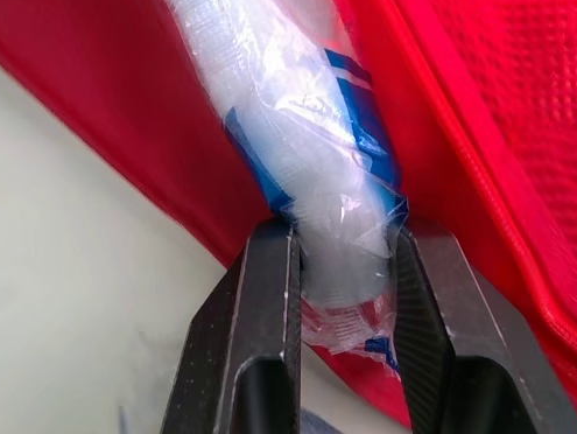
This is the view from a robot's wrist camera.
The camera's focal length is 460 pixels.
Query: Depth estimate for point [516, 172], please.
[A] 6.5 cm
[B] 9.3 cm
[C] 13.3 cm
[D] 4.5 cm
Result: B
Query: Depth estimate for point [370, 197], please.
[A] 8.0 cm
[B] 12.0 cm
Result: A
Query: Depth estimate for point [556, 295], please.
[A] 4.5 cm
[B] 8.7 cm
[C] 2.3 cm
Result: B
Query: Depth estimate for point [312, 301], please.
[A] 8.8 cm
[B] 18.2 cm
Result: A
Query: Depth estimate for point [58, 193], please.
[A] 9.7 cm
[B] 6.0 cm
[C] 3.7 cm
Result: A
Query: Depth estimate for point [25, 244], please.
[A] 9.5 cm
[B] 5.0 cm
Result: A
